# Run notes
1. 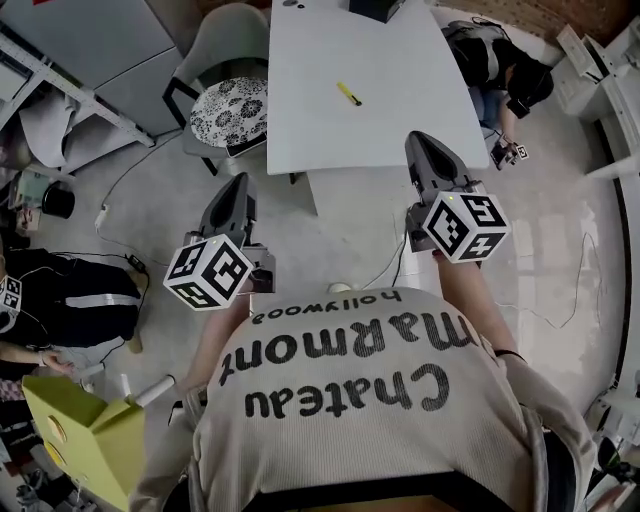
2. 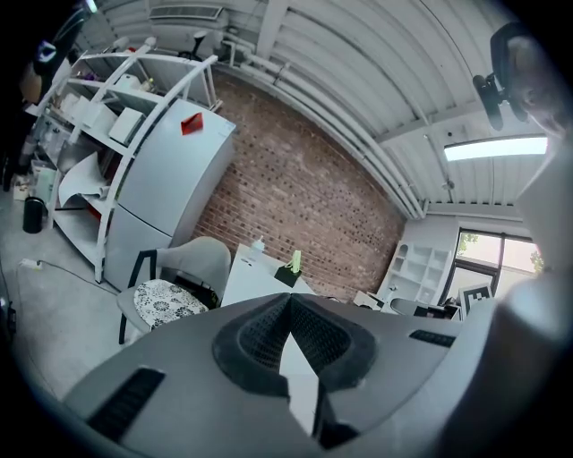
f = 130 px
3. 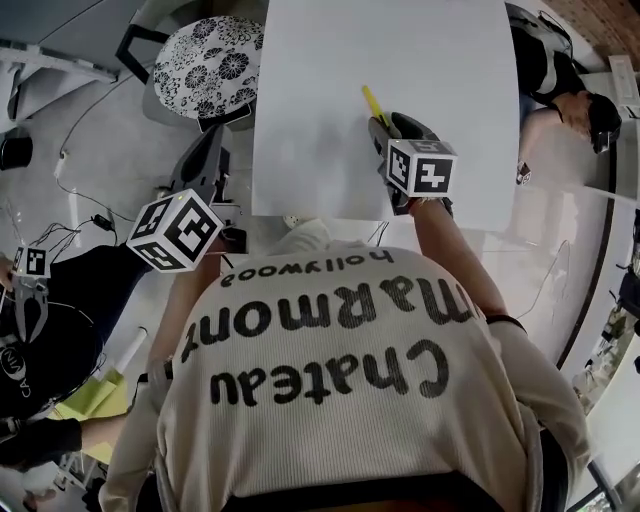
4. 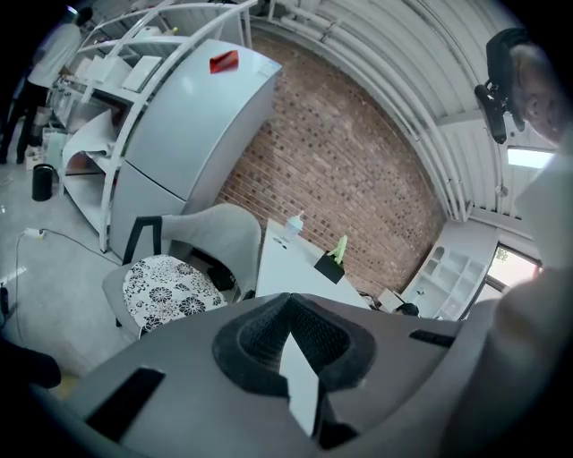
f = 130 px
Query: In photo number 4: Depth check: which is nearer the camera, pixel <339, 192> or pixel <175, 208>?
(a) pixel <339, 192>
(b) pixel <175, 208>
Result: b
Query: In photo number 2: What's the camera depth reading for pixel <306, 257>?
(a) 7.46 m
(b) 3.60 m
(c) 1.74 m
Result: c
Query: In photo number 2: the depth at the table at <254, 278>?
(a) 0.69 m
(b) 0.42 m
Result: a
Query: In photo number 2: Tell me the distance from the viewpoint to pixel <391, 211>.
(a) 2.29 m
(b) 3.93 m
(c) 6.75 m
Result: a
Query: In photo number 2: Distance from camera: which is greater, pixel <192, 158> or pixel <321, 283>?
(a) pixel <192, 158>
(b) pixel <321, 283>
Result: b
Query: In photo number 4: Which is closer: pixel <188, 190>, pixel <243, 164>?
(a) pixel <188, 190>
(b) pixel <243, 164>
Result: a
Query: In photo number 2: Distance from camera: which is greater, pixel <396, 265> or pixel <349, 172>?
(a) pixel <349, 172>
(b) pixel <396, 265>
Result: b
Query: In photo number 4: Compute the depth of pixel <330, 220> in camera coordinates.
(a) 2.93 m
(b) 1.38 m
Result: b
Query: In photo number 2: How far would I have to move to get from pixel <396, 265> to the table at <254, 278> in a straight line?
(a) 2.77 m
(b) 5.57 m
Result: a
